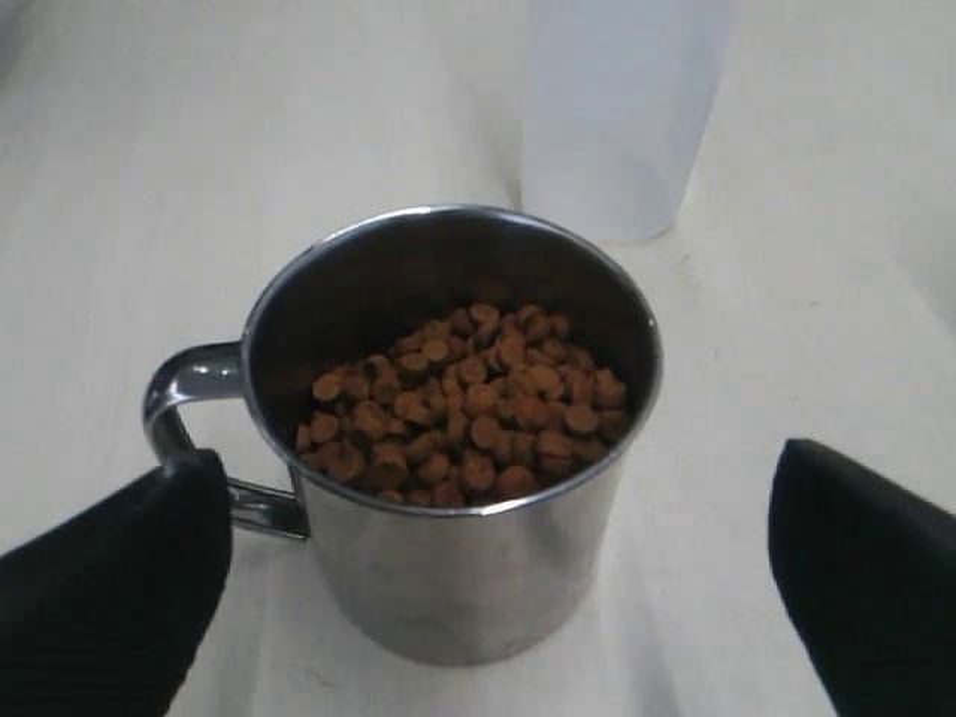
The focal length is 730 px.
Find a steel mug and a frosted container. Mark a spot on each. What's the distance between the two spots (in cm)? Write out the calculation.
Steel mug: at (450, 586), depth ≈ 14.6 cm
Frosted container: at (622, 78), depth ≈ 23.6 cm
Offset across the image ≈ 14.1 cm
Depth offset = 23.6 - 14.6 = 9.0 cm
Total distance = √(offset across the image² + depth offset²) = √(14.1² + 9.0²) = 16.7 cm
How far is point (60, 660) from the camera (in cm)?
7.5
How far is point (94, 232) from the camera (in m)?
0.285
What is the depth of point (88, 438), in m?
0.222
